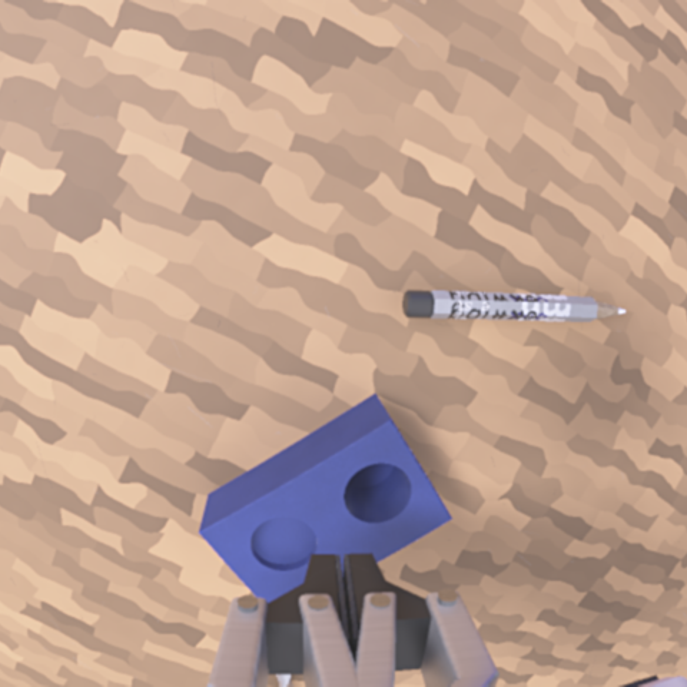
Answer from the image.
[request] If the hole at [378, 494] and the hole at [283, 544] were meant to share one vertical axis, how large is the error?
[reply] 1.4 in
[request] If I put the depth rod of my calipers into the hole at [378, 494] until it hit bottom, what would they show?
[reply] 1.0 in
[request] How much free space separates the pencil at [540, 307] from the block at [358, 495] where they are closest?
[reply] 1.2 in
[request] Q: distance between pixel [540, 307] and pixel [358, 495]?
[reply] 3.7 in
